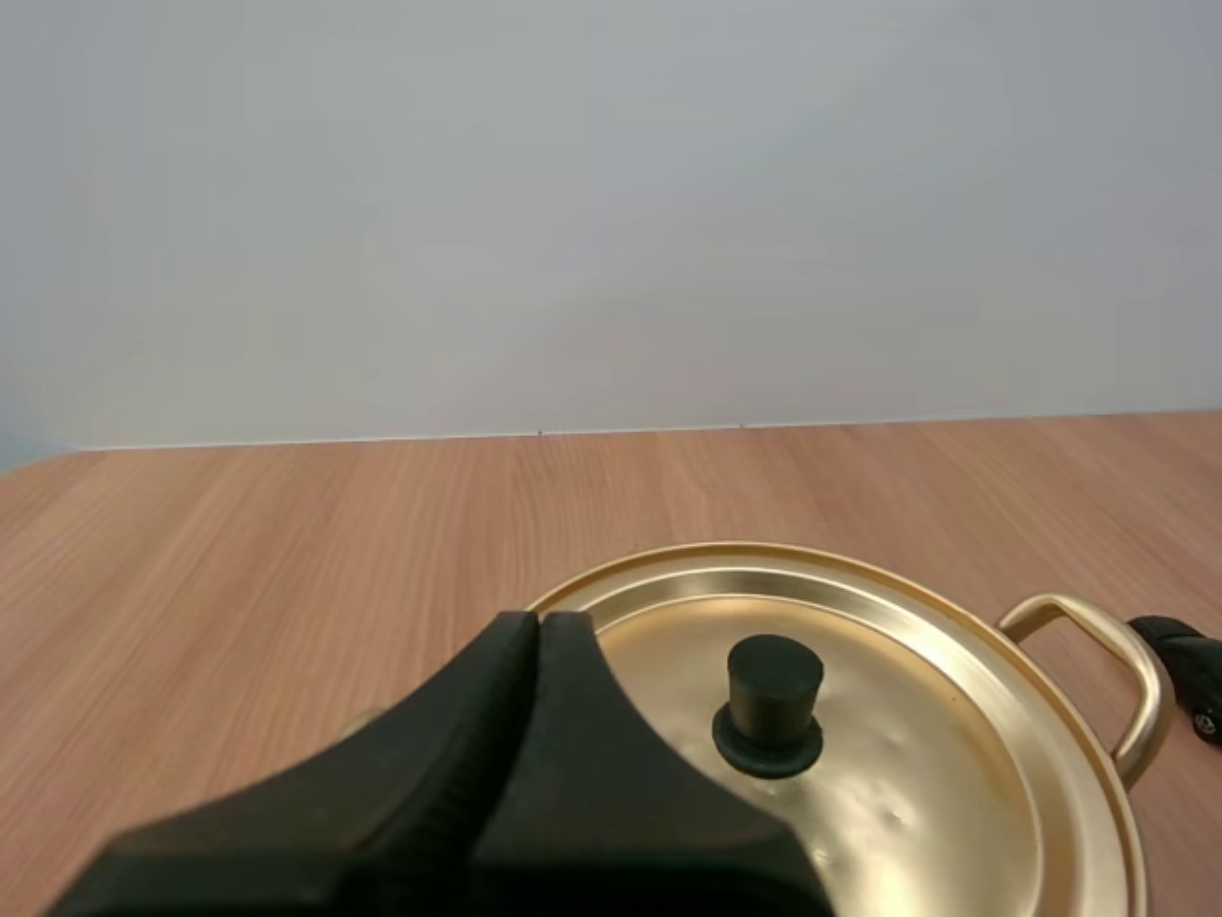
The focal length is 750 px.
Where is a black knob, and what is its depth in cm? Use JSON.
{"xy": [766, 730], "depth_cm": 17.5}
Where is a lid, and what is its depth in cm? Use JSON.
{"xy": [961, 791], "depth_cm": 18.1}
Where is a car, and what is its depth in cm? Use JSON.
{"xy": [1190, 654], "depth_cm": 29.2}
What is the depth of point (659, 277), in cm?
45.5
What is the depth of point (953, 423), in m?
0.519
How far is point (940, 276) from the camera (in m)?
0.468
